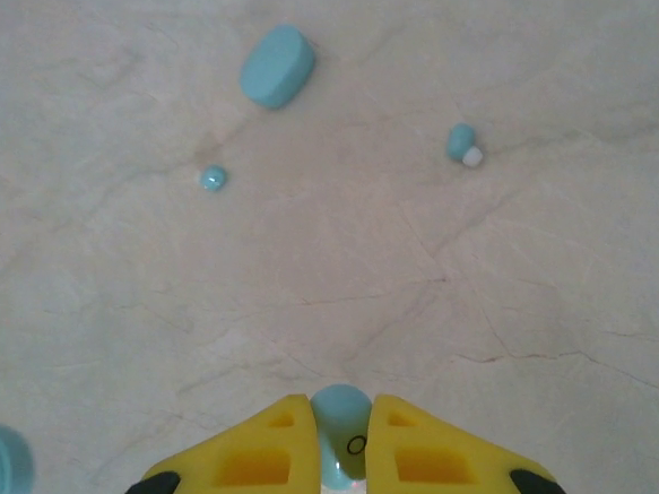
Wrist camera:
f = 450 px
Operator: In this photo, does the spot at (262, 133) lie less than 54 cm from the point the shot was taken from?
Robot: yes
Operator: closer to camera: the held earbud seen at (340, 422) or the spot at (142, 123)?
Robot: Pretty sure it's the held earbud seen at (340, 422).
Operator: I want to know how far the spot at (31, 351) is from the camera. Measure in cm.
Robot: It's roughly 45.1 cm from the lens.
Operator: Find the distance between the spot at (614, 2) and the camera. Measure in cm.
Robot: Close to 24.8 cm.
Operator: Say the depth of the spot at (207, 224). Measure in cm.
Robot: It's roughly 36.3 cm from the lens.
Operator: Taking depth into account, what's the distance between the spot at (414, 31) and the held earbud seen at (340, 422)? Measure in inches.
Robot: I'd say 11.2 in.
